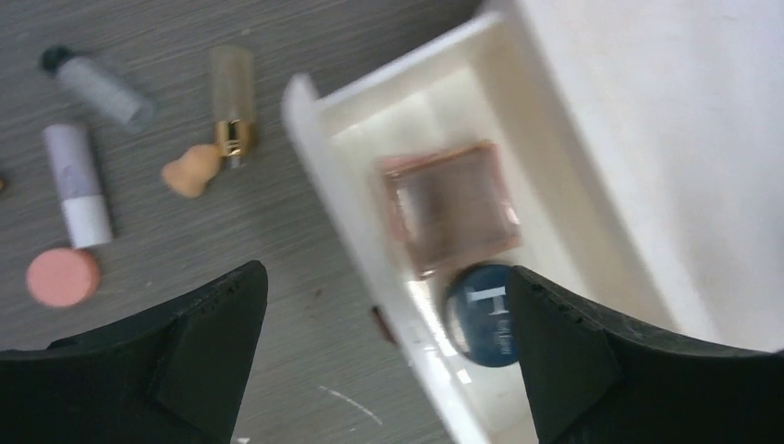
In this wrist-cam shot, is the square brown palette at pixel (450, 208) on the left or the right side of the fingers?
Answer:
Easy: right.
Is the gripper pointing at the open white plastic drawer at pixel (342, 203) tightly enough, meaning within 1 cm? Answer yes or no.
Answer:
no
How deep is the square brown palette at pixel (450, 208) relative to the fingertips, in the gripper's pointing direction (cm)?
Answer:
7.7 cm forward.
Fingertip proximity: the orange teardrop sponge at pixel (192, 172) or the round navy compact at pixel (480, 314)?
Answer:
The round navy compact sits closer.
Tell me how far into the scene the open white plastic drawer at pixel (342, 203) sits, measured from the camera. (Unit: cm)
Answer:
The camera is 19.0 cm from the open white plastic drawer at pixel (342, 203).
